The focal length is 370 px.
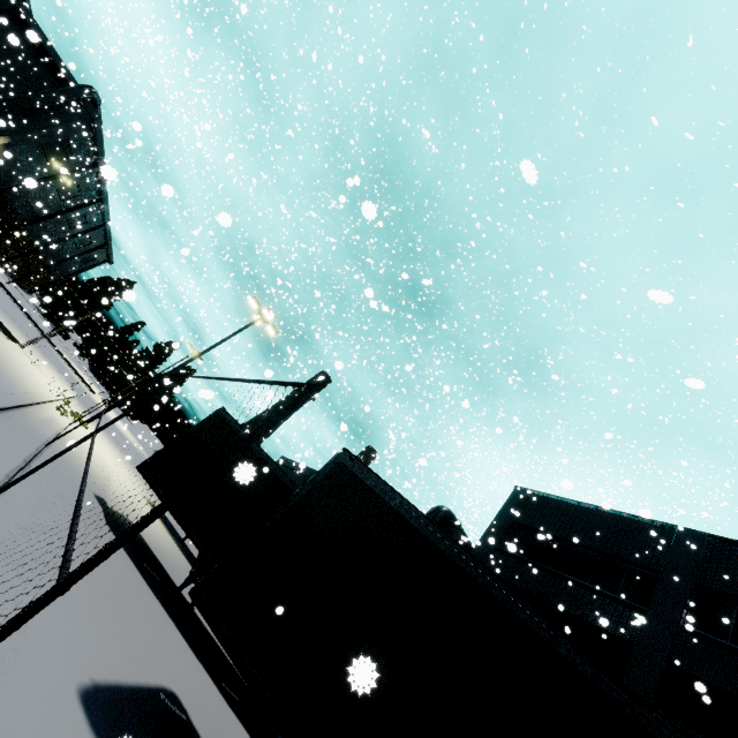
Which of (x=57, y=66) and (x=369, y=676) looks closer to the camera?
(x=369, y=676)

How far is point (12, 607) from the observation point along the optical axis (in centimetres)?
397

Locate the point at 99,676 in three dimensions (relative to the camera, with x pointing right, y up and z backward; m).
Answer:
(-3.41, -3.89, -4.68)

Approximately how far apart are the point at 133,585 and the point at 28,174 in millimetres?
52919

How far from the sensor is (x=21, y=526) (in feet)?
17.6

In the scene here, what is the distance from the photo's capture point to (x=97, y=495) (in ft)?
33.5

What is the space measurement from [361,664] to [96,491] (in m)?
11.5

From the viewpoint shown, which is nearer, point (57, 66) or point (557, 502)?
point (557, 502)

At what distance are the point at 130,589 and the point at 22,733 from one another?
5233 millimetres

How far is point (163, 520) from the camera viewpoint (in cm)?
1780

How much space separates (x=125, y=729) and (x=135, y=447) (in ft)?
112

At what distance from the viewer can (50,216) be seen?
166 feet

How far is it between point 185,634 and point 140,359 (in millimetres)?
65557

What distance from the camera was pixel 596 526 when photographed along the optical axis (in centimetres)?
1814

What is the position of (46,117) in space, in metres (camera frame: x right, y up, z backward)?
(-30.71, 24.01, -35.16)

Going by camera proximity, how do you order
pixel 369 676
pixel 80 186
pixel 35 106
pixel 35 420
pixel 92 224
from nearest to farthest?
pixel 369 676 → pixel 35 420 → pixel 35 106 → pixel 80 186 → pixel 92 224

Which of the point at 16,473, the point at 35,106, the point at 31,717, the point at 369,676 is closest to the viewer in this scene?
the point at 369,676

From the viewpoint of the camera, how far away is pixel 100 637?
5.38 m

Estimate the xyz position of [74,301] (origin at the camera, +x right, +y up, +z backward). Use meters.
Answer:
(-52.05, 11.92, -65.19)

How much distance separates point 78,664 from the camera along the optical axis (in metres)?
4.48

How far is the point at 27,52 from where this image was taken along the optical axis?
34.9m

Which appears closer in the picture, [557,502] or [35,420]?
[35,420]

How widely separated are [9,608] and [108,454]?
16426 millimetres
